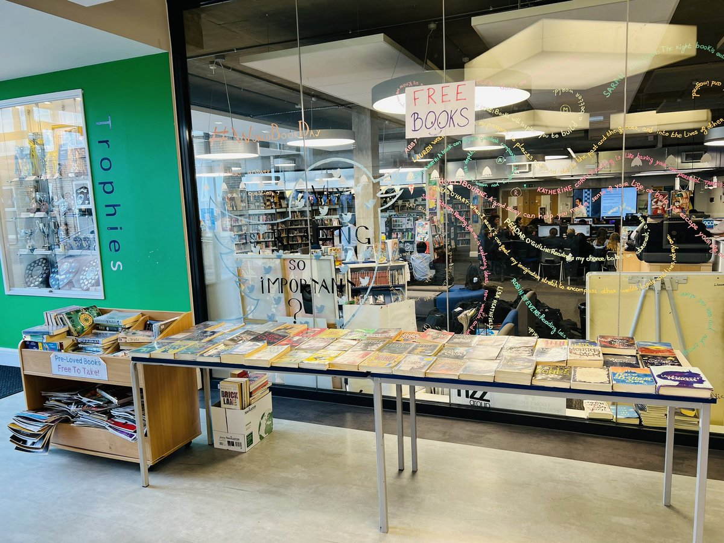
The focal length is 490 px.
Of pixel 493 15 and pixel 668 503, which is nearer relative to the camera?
pixel 668 503

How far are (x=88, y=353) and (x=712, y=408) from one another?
4.36 meters

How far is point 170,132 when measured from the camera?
4.32m

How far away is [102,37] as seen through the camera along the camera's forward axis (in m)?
3.78

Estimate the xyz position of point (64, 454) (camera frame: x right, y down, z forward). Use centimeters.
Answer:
(-223, 137, 367)

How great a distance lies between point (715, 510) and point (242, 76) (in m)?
4.54

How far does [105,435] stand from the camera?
3344 millimetres

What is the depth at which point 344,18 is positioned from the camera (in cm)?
384

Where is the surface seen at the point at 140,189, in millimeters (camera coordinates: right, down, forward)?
(-2026, -749, 4480)

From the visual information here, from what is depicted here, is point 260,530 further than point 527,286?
No

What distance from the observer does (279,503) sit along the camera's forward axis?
2.93m

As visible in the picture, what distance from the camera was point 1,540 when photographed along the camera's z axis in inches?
106

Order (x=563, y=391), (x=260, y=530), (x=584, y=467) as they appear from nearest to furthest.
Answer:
(x=563, y=391) < (x=260, y=530) < (x=584, y=467)

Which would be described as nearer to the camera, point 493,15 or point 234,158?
point 493,15

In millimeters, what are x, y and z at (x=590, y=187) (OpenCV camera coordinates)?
(1549, -570, 3309)

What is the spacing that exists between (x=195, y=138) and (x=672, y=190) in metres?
3.86

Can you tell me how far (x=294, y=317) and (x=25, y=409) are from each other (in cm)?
261

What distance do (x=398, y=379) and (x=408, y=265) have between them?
1.54m

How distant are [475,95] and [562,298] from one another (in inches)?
62.1

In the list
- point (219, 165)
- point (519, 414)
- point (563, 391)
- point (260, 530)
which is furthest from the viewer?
point (219, 165)

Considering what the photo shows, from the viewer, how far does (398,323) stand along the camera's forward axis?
4.08 meters

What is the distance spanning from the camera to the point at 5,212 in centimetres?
539

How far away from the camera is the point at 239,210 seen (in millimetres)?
4477
